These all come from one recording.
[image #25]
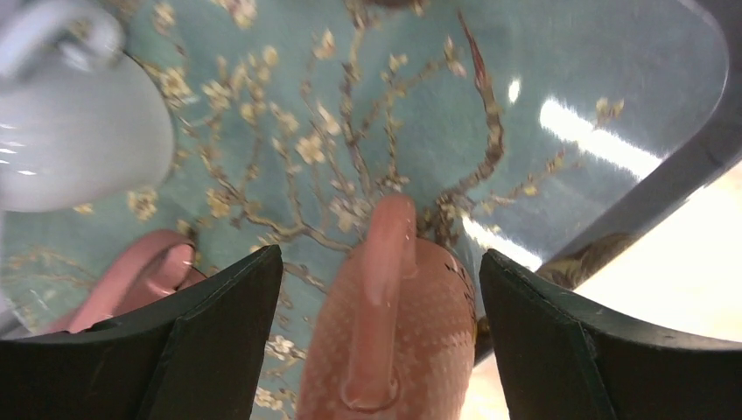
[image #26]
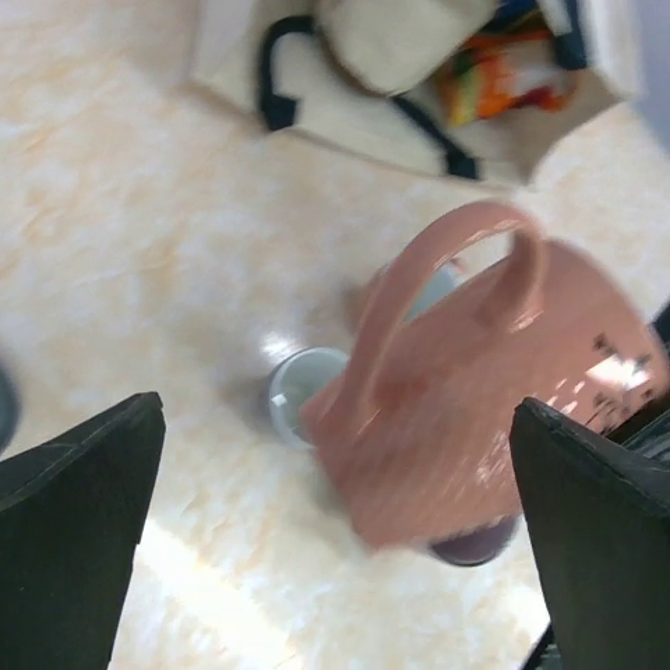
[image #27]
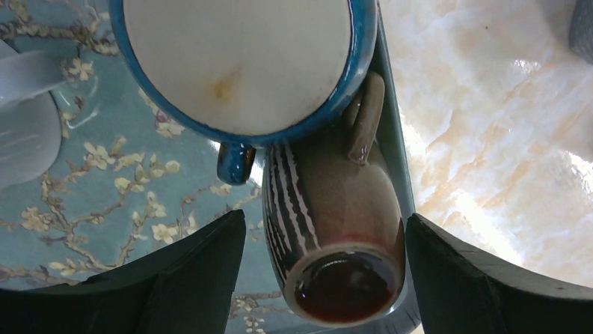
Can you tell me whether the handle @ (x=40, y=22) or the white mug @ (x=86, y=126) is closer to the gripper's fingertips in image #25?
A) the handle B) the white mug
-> B
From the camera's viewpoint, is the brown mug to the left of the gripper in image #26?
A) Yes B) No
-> B
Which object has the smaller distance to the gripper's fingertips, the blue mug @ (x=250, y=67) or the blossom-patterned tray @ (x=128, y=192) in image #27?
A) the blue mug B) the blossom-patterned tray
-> A
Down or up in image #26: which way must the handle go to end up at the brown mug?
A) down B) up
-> A
